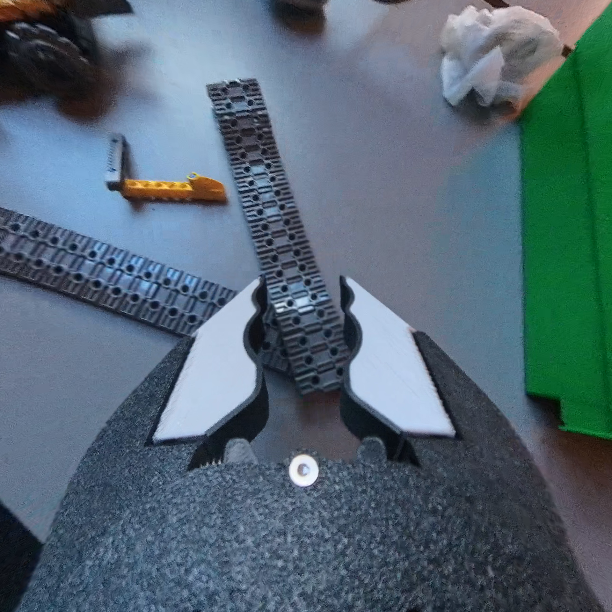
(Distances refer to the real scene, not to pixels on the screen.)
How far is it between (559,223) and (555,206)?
16 mm

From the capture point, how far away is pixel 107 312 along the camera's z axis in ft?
0.52

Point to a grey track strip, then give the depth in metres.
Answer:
[274, 231], 0.180 metres

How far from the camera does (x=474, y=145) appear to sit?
0.755 ft

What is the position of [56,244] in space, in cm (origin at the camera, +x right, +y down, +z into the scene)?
(-15.5, -3.8, 15.9)

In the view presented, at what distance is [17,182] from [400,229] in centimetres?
26.9

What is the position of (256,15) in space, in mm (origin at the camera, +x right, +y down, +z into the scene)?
(-45, -267, 236)

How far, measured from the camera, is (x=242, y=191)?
185 mm

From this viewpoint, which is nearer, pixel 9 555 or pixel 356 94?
pixel 9 555

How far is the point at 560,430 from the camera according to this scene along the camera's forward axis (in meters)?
0.17

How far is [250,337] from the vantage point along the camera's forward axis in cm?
9.5

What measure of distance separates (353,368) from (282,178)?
0.16 m

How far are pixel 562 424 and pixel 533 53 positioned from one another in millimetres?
302

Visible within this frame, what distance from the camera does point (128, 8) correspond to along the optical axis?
17.9 centimetres

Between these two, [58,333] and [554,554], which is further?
[58,333]

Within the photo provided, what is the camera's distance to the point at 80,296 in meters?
0.15

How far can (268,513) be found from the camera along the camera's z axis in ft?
0.15

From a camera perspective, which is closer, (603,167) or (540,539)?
(540,539)
